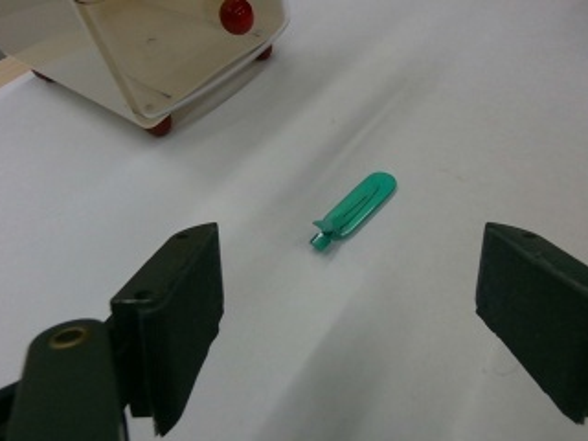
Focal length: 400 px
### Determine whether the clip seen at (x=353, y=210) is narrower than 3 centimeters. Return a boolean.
True

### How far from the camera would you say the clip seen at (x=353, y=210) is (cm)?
Approximately 19.1 centimeters.

